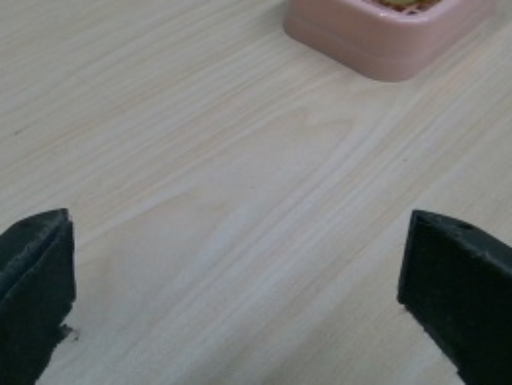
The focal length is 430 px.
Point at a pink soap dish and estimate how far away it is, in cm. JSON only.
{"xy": [385, 38], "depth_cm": 21.2}
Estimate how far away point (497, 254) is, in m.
0.074
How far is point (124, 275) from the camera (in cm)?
16.6
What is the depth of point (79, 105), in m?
0.225
